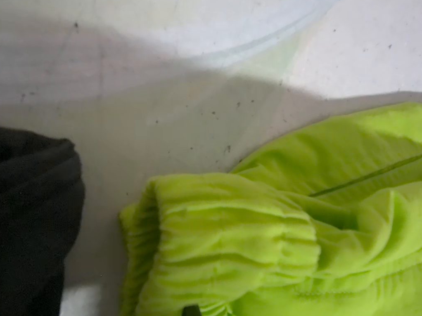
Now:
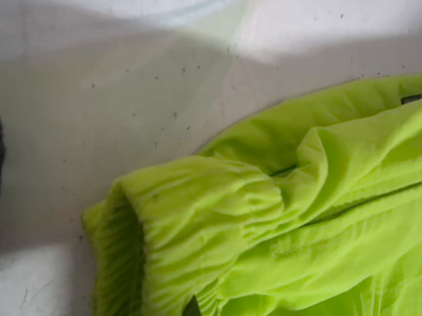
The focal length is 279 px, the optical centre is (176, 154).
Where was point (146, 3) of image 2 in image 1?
[208, 43]
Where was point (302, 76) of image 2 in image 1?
[350, 107]
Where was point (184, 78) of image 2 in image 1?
[239, 112]
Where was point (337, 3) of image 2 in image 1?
[385, 34]
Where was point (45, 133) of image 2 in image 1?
[112, 167]
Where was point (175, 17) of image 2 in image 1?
[233, 55]
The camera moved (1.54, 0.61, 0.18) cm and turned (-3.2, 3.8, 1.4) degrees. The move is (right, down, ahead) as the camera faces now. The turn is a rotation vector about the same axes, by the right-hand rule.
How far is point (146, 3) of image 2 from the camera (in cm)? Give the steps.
Same point in image 1: (208, 43)
Lens distortion: small, but non-square pixels can throw off triangulation
Depth by eye ≈ 10.4 cm
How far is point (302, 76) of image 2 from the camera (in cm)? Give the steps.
Same point in image 1: (350, 107)
Lens distortion: small, but non-square pixels can throw off triangulation
Depth by eye ≈ 16.9 cm
